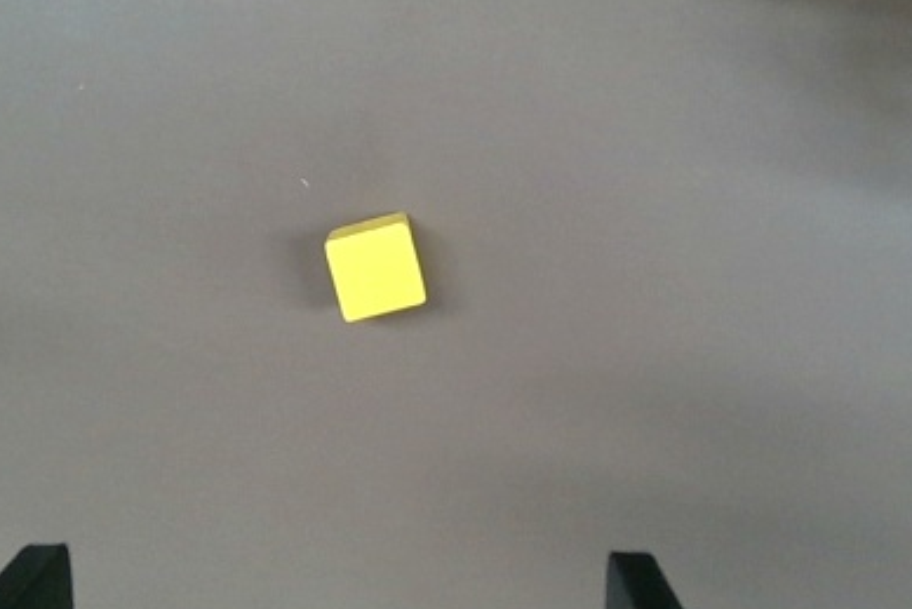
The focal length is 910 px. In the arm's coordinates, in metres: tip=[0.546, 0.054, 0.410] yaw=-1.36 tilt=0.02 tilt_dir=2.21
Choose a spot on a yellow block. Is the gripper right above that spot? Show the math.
Yellow block: pixel (374, 271)
Where the gripper would land: (396, 267)
Error right in the picture ≈ -0.013 m
Error up in the picture ≈ -0.002 m
Picture right, in the arm's axes = (cos(yaw), sin(yaw)) = (cos(-1.36), sin(-1.36)) = (0.209, -0.978)
Picture up, in the arm's axes = (-sin(yaw), cos(yaw)) = (0.978, 0.209)
Move = error right * picture right + error up * picture up = -0.013 * (0.209, -0.978) + (-0.002) * (0.978, 0.209) = (-0.005, 0.012) m
New position = tip + move = (0.546, 0.054) + (-0.005, 0.012) = (0.541, 0.066) m
Distance to move = sqrt((-0.005)^2 + 0.012^2) = 0.013 m
Lined up (within 0.02 m)? 0.013 < 0.02, so yes
